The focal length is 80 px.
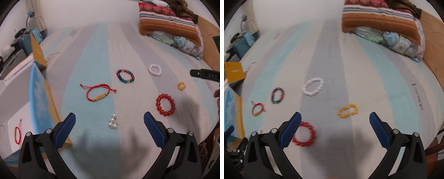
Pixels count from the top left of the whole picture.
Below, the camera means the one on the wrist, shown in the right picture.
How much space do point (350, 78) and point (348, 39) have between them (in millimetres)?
405

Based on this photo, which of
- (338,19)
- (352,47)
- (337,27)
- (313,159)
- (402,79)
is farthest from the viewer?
(338,19)

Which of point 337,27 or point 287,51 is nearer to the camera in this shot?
point 287,51

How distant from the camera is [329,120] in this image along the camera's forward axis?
22.2 cm

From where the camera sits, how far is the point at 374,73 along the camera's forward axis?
1.075 ft

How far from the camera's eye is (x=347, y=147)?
182 millimetres

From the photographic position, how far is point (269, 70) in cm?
33.5

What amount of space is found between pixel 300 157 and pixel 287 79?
0.283 meters

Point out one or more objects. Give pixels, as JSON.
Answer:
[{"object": "yellow bead ring", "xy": [347, 110]}, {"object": "red bead bracelet", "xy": [303, 134]}]

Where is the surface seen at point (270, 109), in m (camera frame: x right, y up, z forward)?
(-0.227, -0.068, 0.221)

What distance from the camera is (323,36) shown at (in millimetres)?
552

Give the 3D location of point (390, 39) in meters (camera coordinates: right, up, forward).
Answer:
(0.385, 0.356, 0.424)

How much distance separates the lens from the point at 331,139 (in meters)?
0.194

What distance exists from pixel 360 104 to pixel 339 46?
374mm

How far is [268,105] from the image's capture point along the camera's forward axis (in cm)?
22.7

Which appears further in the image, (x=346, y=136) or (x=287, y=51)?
(x=287, y=51)

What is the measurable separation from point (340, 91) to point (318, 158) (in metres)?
0.210

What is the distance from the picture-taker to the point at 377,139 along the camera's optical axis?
0.190 metres
